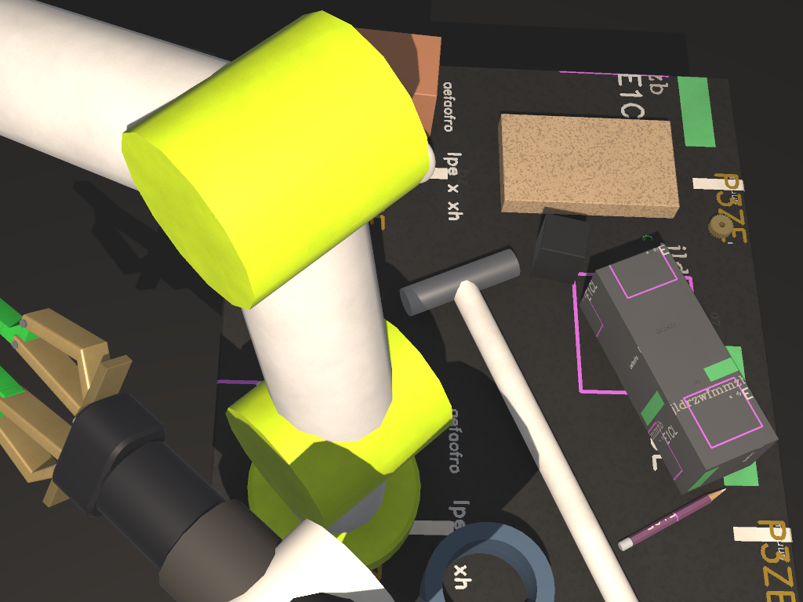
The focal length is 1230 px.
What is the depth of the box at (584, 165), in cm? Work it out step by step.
True size ≈ 17.0 cm
Edges: (500, 162), (674, 169)
Size in the image = √((674 - 500)² + (169 - 162)²) = 174 px
Depth = focal length · true size / size in the image = 1230 · 17.0 / 174 = 120.2 cm
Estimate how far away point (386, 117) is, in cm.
61.1
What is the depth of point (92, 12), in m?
2.146
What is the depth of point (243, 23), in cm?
216.0
